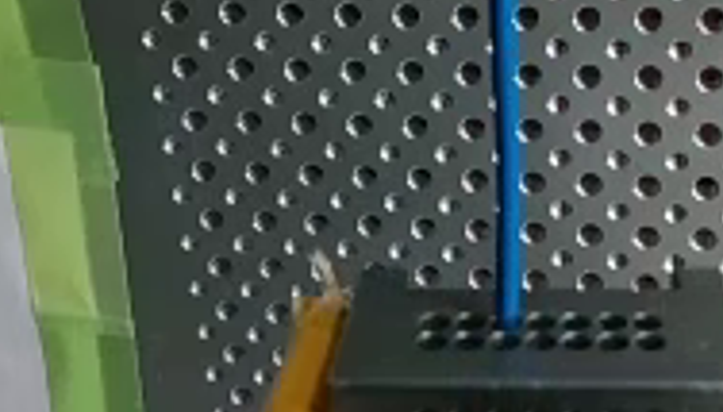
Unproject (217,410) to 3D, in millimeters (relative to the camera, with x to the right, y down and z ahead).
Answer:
(-58, 83, 487)

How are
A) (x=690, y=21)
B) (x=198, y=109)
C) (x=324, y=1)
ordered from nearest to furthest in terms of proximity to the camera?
(x=690, y=21), (x=324, y=1), (x=198, y=109)

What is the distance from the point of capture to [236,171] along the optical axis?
42.8 centimetres

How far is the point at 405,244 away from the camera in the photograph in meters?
0.42

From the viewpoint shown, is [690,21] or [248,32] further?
[248,32]

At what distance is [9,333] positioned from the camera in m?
0.49

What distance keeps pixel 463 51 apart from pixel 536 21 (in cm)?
2.6

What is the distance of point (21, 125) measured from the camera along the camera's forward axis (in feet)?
1.45

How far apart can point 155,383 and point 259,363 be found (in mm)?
47

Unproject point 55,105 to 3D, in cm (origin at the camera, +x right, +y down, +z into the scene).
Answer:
(-10.8, -3.6, 43.5)

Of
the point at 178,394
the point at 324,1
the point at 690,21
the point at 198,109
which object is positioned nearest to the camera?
the point at 690,21

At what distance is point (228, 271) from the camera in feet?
1.49

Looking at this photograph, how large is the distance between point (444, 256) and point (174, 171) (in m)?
0.10

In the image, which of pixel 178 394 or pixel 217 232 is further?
pixel 178 394

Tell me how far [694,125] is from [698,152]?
0.01 meters

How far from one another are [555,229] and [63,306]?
7.90 inches

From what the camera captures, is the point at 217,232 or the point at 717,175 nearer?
the point at 717,175

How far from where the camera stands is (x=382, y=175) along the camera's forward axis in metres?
0.41

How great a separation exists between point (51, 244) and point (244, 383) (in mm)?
91

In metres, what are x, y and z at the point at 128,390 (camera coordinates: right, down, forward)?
(-0.093, 0.075, 0.492)

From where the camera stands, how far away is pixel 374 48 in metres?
0.39

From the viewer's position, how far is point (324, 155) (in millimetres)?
416

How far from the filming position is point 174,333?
47.2cm
